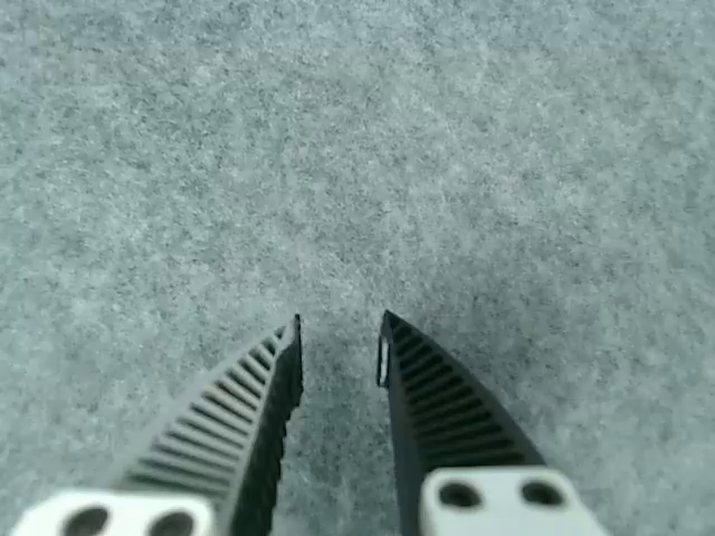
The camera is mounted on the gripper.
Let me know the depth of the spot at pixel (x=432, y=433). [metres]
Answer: 0.090m.
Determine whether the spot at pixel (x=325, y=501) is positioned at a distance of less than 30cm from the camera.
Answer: Yes
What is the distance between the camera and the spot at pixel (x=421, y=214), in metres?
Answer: About 0.165m from the camera.
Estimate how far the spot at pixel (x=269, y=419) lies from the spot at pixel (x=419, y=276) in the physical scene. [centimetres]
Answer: roughly 7.9cm
